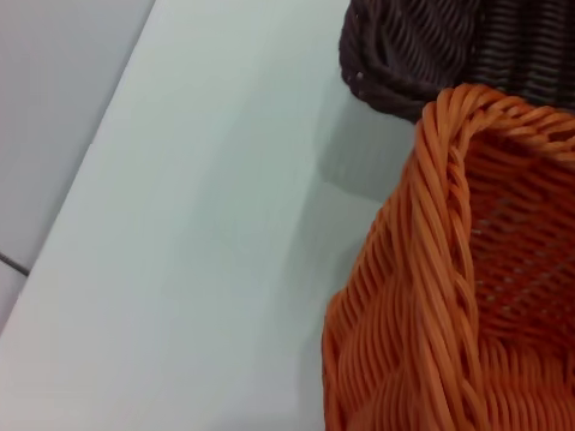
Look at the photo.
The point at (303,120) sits 20.2 in from the camera.
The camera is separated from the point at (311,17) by 21.7 in.
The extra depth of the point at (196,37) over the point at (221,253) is 3.7 in.
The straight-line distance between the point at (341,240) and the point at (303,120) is 3.9 in.
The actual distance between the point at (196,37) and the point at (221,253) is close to 7.6 in.
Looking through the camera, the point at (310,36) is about 21.4 in away.
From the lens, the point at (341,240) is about 18.2 in away.
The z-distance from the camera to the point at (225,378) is 17.2 in.
